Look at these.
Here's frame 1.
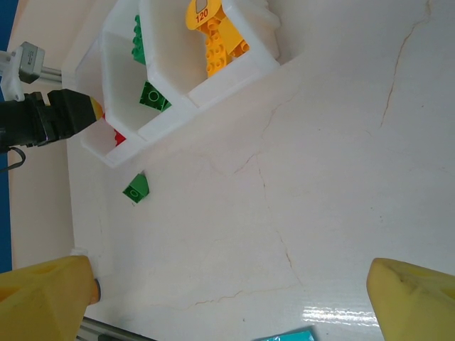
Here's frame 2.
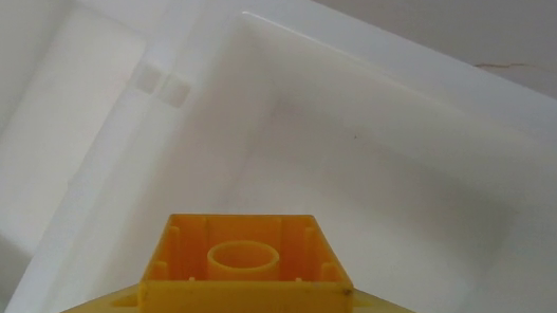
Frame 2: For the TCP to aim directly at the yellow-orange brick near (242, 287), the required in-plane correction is 0.000 m right and 0.028 m up.
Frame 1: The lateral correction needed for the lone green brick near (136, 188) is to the left.
